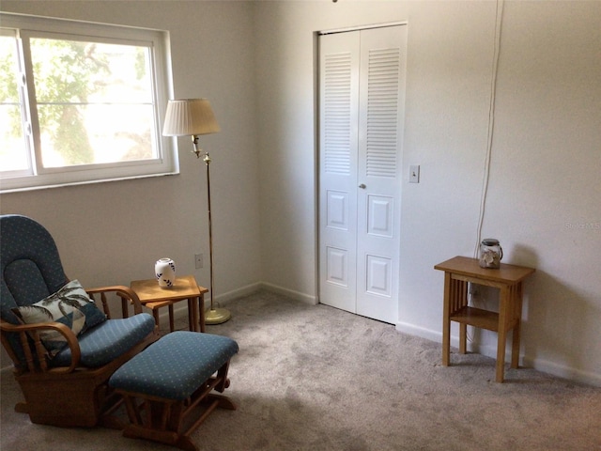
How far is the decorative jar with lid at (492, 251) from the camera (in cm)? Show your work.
Edge pixels: (490, 238), (490, 268)
True size: about 17.1 cm
Size in the image = 268 - 238 = 30 px
Focal length: about 510 px
Distance = focal length * true size / size in the image = 510 * 17.1 / 30 = 290.7 cm
